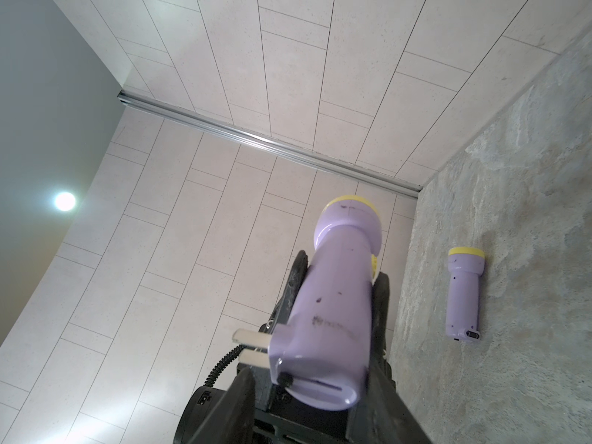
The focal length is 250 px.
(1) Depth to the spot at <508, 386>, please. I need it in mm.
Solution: 259mm
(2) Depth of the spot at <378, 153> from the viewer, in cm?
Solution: 65.9cm
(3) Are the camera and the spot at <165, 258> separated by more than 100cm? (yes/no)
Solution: no
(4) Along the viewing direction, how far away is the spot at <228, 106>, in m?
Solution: 0.706m
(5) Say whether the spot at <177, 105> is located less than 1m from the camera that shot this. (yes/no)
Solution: yes
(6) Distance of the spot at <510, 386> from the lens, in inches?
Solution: 10.1in
